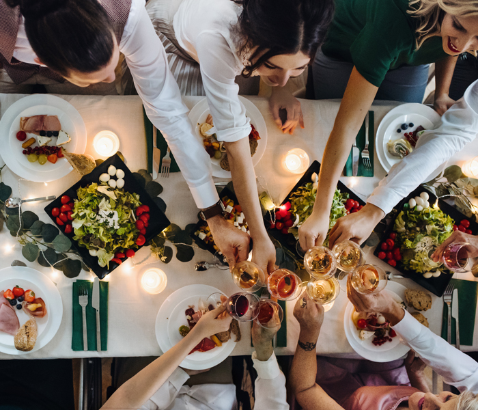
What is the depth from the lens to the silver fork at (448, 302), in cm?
141.0
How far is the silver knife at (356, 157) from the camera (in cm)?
143.8
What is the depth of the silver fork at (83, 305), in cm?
134.1
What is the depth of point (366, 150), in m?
1.446
